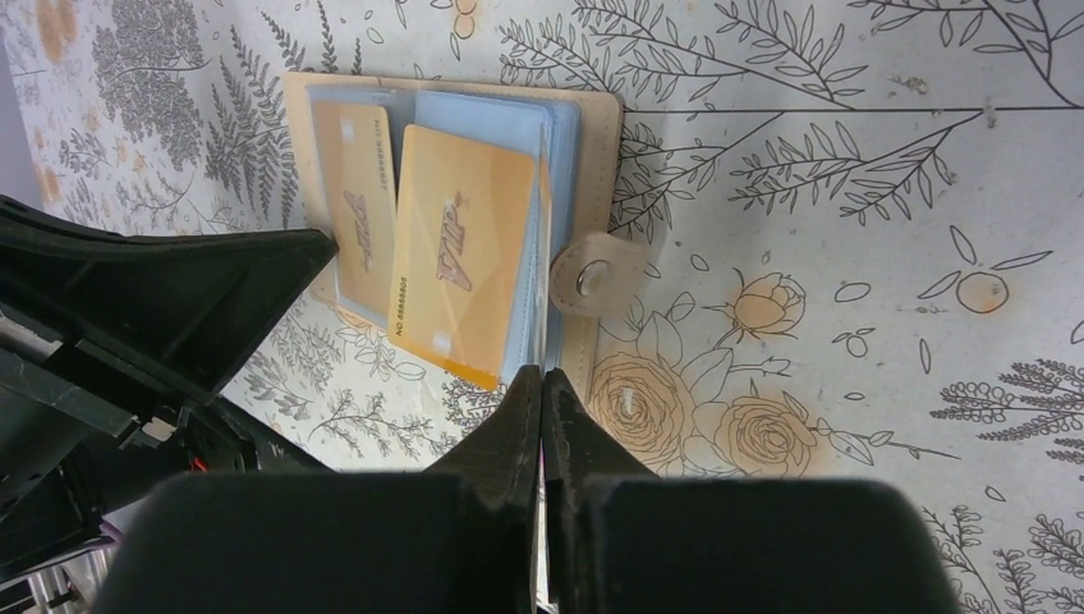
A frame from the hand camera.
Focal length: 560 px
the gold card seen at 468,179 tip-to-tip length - 0.083 metres
